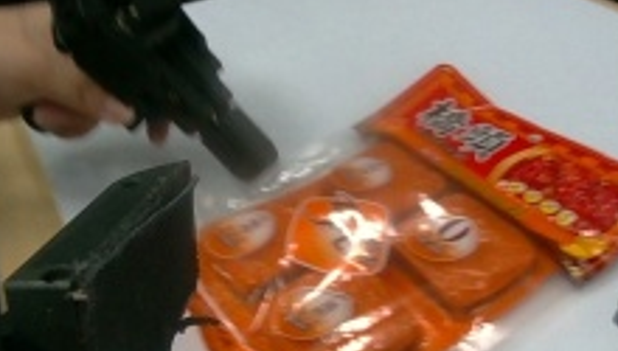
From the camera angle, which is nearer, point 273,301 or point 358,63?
point 273,301

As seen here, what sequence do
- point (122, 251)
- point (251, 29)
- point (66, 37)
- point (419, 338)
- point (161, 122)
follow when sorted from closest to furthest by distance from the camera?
point (122, 251) → point (419, 338) → point (66, 37) → point (161, 122) → point (251, 29)

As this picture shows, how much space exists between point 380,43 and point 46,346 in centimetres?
49.0

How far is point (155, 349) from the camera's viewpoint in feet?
0.278

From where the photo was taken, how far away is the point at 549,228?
0.313 meters

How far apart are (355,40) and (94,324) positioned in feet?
1.615

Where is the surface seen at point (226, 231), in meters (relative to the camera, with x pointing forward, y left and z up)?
(0.319, 0.042, -0.029)

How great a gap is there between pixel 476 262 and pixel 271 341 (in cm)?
10.8

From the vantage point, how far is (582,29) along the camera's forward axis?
52.1 cm

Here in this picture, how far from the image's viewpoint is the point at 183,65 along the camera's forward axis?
335mm

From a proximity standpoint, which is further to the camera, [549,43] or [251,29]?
[251,29]

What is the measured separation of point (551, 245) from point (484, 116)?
0.391 ft

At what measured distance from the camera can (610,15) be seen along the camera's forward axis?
537 mm

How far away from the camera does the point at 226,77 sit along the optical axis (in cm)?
50.5

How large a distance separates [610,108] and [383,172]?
191 millimetres

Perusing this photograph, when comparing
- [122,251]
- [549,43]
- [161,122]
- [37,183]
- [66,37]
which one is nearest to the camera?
[122,251]

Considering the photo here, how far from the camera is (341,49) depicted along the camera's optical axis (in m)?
0.527

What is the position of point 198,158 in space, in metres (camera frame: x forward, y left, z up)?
(0.420, 0.074, 0.011)

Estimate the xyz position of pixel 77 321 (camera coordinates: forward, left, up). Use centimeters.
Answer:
(6.7, 2.4, -1.5)

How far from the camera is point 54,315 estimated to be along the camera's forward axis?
0.066m

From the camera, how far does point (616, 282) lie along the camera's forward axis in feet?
0.993

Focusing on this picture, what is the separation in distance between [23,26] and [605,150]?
0.354m

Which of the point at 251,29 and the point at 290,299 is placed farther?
the point at 251,29
